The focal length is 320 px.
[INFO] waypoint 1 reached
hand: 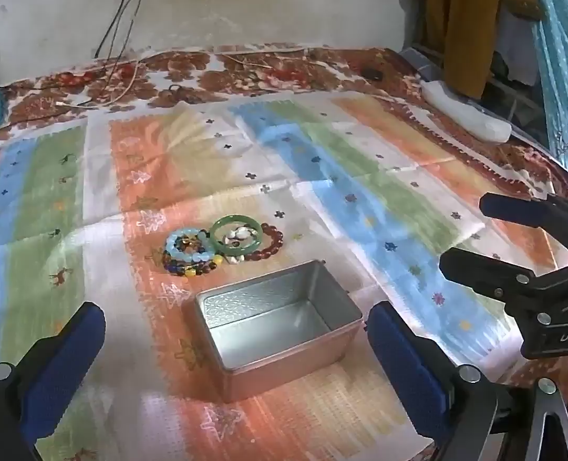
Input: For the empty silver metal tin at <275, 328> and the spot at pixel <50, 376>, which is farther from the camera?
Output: empty silver metal tin at <275, 328>
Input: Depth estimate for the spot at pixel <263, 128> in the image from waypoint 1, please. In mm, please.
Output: 723
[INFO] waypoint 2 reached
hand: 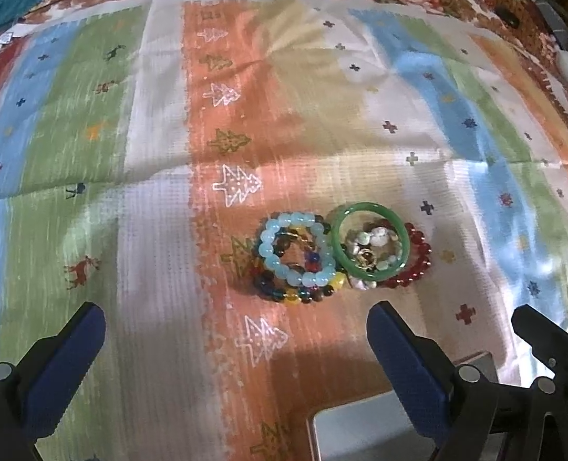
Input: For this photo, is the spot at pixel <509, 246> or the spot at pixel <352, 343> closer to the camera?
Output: spot at pixel <352, 343>
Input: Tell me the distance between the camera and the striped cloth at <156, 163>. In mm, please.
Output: 284
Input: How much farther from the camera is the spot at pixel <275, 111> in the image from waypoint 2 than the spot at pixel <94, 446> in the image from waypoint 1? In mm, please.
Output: 137
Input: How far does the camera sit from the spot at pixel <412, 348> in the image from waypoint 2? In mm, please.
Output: 88
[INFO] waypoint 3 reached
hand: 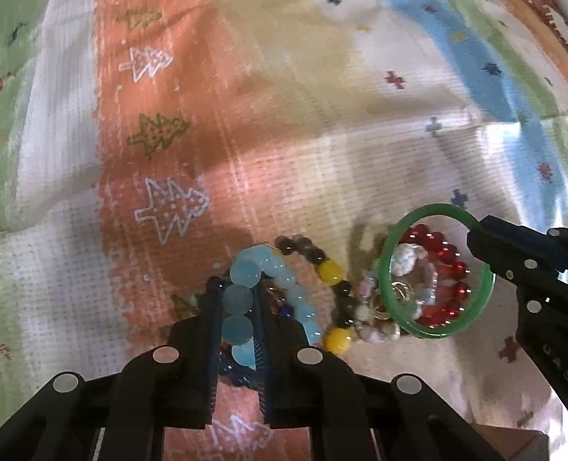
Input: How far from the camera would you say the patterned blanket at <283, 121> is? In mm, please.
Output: 200
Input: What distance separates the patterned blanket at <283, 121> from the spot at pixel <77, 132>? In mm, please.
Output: 143
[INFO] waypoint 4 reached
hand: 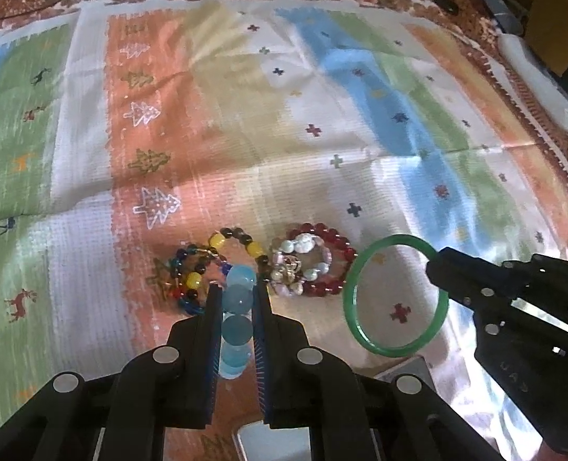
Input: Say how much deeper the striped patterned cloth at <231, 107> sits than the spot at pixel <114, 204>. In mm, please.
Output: 97
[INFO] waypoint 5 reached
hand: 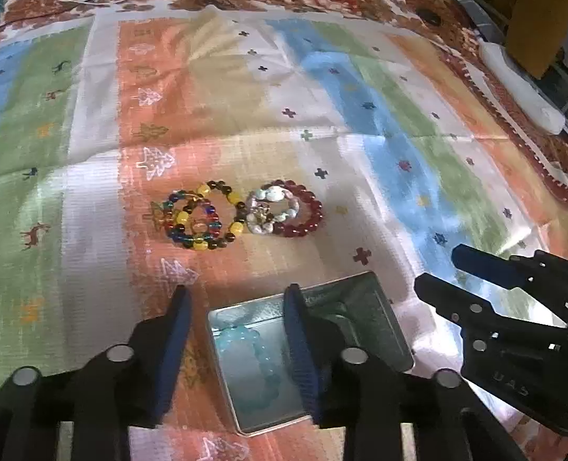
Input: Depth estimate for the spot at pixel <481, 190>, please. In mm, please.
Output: 474
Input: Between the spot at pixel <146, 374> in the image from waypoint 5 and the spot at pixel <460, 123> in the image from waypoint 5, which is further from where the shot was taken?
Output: spot at pixel <460, 123> in the image from waypoint 5
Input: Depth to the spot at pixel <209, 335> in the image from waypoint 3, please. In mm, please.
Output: 83
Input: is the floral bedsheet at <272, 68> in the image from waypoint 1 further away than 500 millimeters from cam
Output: yes
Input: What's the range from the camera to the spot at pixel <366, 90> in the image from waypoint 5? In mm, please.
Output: 512
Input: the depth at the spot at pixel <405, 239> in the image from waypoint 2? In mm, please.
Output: 277
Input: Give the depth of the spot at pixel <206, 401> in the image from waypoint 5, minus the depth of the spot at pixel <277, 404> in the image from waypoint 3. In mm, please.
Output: 168
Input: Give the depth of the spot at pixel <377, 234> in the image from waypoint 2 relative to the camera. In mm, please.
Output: 280
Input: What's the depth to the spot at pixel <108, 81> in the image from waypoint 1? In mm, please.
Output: 811
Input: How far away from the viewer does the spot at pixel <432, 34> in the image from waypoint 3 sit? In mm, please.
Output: 273
